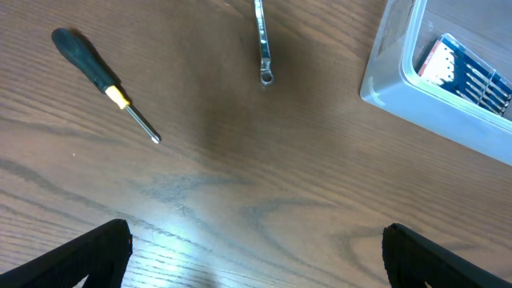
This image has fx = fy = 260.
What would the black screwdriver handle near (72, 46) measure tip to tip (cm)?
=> I'd say 7.6 cm.
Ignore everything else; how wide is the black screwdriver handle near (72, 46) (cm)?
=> It measures about 2.0 cm.
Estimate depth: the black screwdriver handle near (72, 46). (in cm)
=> It's 25.6 cm away.
